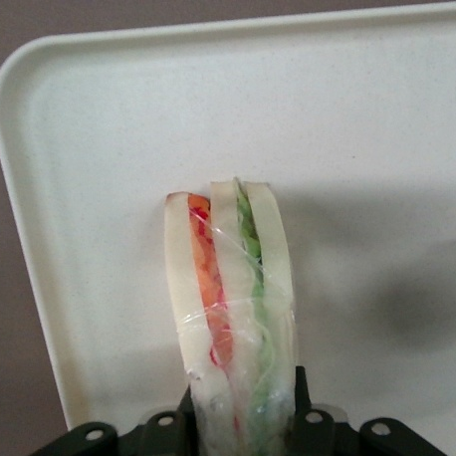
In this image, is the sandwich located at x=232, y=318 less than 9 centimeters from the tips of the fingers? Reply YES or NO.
YES
